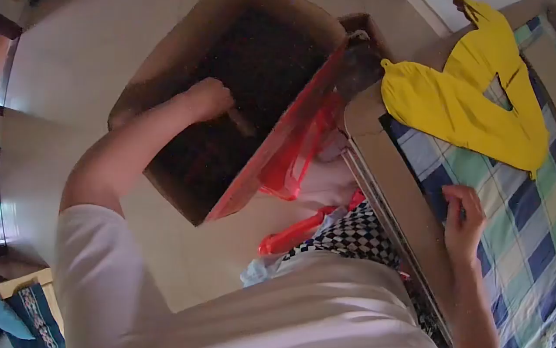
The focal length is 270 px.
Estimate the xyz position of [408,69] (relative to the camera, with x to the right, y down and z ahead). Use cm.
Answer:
(20.0, -16.4, 35.8)

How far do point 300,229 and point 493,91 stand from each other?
81.2 cm

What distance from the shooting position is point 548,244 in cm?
32.5

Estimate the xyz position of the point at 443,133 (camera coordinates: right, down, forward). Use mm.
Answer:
(254, -62, 355)

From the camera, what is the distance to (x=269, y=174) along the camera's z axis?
0.650 m

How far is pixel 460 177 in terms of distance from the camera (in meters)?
0.352

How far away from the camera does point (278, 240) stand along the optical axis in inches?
39.82

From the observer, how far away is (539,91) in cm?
33.0

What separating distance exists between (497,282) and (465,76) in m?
0.381

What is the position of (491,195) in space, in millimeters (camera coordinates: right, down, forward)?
(353, 39, 342)

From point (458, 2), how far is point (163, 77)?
2.001ft

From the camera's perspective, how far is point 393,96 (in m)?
0.361

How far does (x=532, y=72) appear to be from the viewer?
0.334 meters

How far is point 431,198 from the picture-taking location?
1.179 ft

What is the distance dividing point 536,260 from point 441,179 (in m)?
0.320

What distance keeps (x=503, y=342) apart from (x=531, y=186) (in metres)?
0.347

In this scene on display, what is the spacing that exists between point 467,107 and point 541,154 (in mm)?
215

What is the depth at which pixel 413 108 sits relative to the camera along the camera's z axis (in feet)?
1.174
